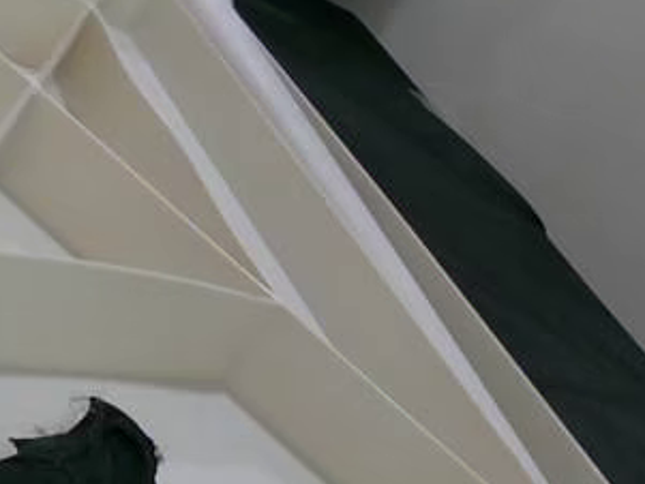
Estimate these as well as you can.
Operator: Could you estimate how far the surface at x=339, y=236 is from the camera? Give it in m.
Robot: It's 0.279 m away.
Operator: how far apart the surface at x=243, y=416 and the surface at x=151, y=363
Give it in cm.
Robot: I get 3.0 cm.
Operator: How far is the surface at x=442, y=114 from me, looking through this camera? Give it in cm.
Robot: Approximately 81.6 cm.
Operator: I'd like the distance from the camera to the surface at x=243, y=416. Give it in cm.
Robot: The depth is 22.5 cm.
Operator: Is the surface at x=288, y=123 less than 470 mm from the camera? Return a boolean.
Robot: True
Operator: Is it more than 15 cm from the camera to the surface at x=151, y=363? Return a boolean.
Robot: True
